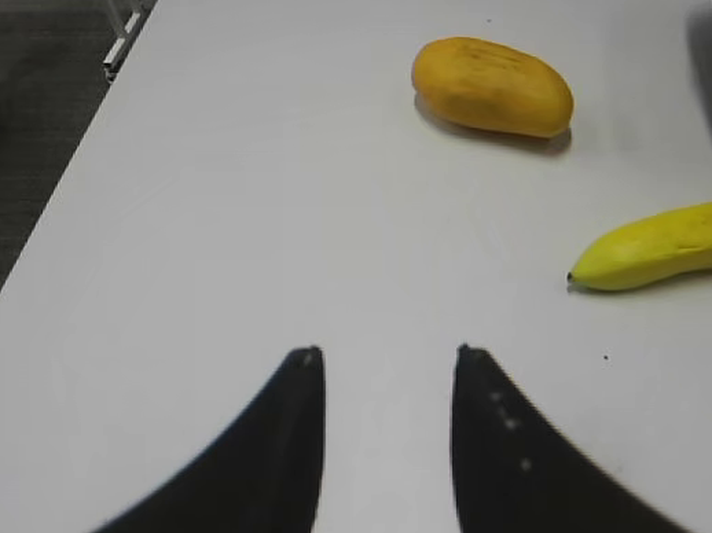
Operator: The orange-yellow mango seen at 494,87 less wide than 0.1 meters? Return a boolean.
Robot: True
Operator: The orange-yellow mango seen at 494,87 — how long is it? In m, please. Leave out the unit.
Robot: 0.103
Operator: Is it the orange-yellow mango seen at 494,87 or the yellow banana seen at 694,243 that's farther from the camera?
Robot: orange-yellow mango
